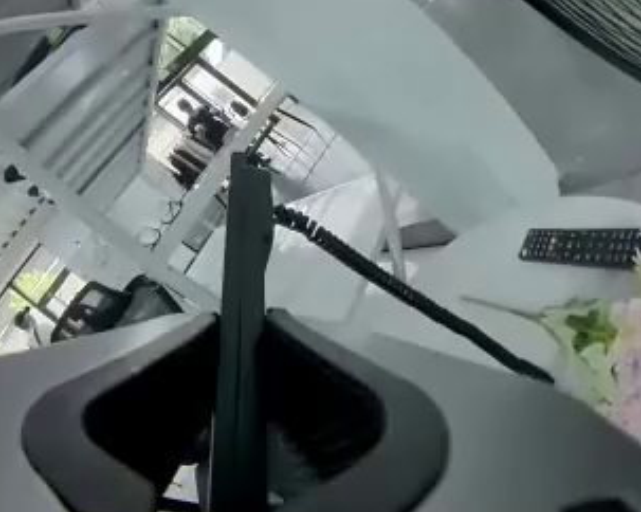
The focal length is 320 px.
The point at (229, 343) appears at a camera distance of 10.7 cm.
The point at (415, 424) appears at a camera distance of 6.8 cm.
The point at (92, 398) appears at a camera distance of 5.9 cm.
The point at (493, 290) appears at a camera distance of 47.2 cm.
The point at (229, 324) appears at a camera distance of 10.8 cm.
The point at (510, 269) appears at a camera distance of 46.5 cm.
